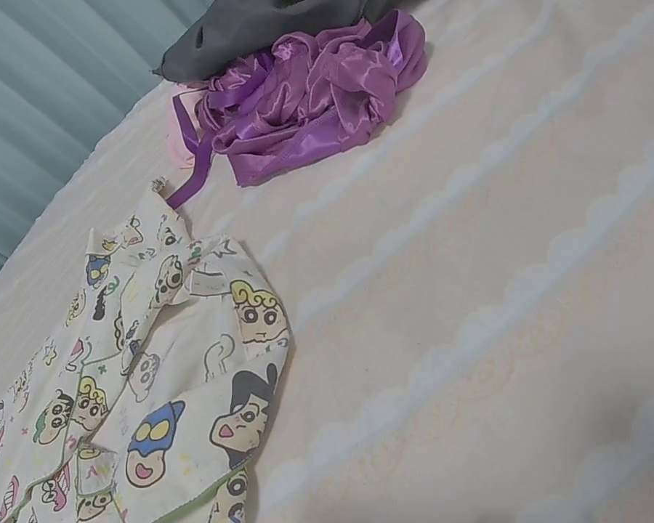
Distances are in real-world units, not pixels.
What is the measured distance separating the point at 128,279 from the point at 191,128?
22.1cm

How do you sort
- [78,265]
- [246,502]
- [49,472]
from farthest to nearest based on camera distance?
1. [78,265]
2. [49,472]
3. [246,502]

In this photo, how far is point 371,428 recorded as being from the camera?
0.515ft

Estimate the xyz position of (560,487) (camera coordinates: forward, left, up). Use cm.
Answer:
(11.3, -8.9, -7.4)

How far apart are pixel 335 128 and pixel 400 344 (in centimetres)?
19.2

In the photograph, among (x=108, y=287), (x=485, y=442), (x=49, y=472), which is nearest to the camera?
(x=485, y=442)

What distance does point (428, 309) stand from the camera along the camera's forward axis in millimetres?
184

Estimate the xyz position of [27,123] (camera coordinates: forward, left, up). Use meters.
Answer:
(1.170, 1.092, 0.604)

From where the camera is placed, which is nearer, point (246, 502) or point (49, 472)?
point (246, 502)

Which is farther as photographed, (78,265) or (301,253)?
(78,265)

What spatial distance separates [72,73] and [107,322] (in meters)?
1.380

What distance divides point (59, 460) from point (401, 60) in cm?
42.9

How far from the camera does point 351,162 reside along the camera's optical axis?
0.951 feet

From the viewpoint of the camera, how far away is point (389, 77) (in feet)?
0.926

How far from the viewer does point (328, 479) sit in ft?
0.489

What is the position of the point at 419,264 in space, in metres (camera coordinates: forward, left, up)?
(0.203, -0.049, 0.000)

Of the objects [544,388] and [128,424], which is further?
[128,424]

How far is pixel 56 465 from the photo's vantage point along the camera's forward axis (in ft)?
0.757

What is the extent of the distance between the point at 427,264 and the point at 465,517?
0.122m

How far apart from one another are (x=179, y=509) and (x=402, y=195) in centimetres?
22.1

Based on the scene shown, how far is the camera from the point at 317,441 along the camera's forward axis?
0.163 m

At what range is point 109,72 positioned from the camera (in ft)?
4.172

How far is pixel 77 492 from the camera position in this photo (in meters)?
0.200
